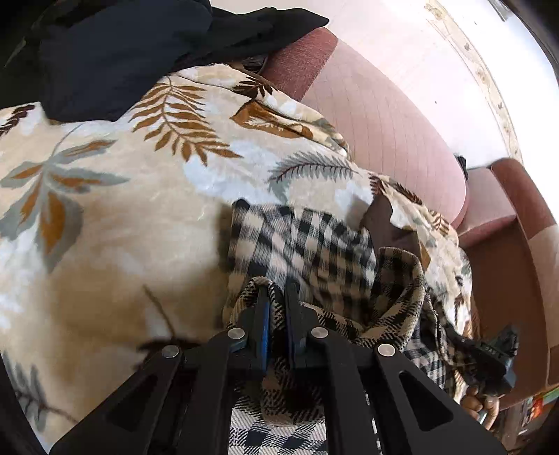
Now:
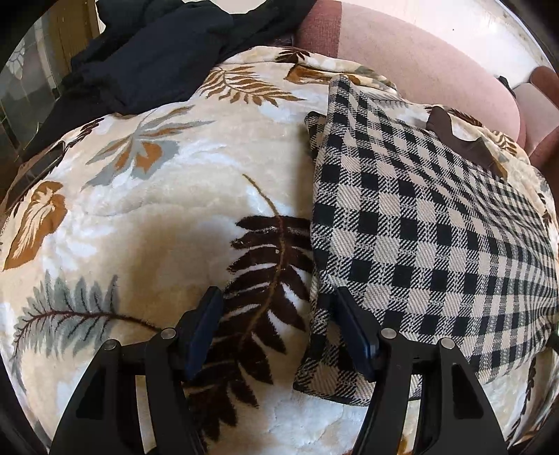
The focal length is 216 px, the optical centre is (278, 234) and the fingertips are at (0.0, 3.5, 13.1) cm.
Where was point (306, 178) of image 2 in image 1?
[212, 288]
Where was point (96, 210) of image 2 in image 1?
[3, 277]
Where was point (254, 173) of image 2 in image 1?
[156, 280]
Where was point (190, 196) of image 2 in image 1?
[86, 319]
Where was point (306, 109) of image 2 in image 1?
[237, 174]
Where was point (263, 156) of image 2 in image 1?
[169, 252]
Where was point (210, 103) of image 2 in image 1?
[134, 143]
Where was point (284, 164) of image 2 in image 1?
[189, 266]
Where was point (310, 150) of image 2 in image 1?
[226, 254]
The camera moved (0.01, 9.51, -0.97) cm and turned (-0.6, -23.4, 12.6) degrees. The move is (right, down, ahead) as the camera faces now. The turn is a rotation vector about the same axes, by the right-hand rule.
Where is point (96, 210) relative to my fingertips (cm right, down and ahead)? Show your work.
Same point in image 1: (3, 277)
Lens distortion: too large to triangulate
Estimated depth ~ 14.1 cm
Right of the camera ~ -16.2 cm
Down from the camera ~ -2.2 cm
Offset = (right, down, depth) - fingertips = (-16.2, -2.2, 14.1) - (0.0, 3.5, 13.1) = (-16.2, -5.7, 1.0) cm
Is that point where the fingertips would close? no
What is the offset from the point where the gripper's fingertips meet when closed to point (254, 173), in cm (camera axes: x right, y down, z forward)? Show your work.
Same point in image 1: (156, 280)
Lens distortion: too large to triangulate
Estimated depth ~ 17.3 cm
Right of the camera ~ -1.9 cm
Down from the camera ~ -5.1 cm
Offset = (right, down, depth) - fingertips = (-1.9, -5.1, 17.3) - (0.0, 3.5, 13.1) = (-1.9, -8.6, 4.2) cm
Is that point where the fingertips would close? no
